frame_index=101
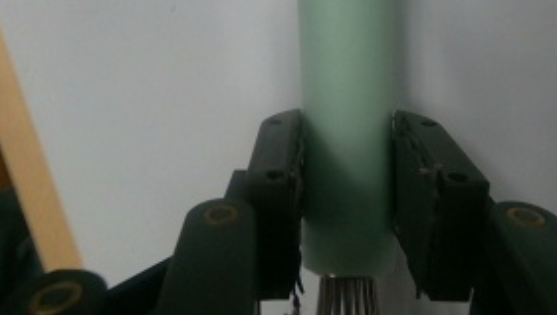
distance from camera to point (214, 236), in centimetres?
approximately 6.8 centimetres

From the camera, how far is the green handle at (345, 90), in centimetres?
approximately 8.7 centimetres

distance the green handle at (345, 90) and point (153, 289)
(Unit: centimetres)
approximately 5.1 centimetres

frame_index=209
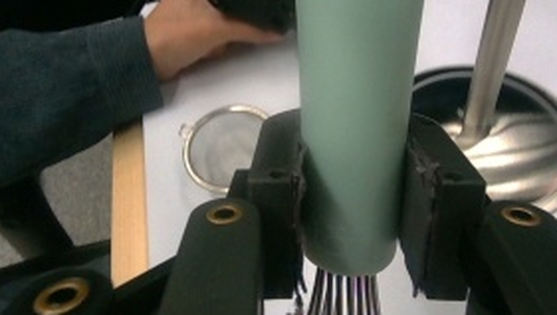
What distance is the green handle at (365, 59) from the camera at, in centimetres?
approximately 7.6 centimetres

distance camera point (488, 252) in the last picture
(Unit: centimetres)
approximately 6.8 centimetres

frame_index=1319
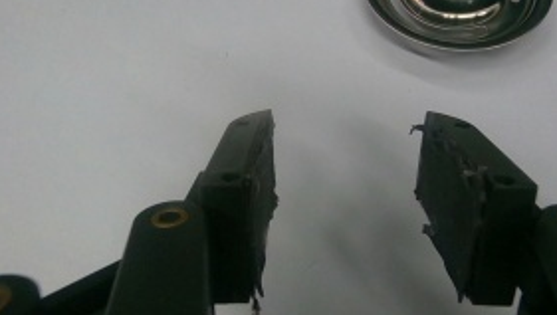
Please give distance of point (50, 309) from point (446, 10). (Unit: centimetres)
approximately 16.0 centimetres

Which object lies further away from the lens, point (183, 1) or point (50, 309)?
point (183, 1)

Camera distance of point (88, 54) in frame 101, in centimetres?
approximately 14.0 centimetres

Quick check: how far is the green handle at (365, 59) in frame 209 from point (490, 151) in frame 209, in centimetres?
approximately 25.4 centimetres

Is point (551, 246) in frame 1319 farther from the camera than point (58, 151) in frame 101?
no

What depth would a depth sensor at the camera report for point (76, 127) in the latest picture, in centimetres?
approximately 16.8 centimetres

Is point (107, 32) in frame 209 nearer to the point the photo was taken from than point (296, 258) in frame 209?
no

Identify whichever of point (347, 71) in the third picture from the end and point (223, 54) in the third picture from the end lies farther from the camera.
point (223, 54) in the third picture from the end

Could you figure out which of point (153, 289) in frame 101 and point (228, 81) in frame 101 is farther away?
point (228, 81) in frame 101

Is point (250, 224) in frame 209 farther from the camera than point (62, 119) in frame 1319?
no

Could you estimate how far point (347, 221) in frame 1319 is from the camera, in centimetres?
approximately 14.3 centimetres

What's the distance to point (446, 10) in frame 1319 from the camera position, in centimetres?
approximately 16.2 centimetres

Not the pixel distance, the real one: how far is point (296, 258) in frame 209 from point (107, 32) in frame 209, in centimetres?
approximately 32.8 centimetres

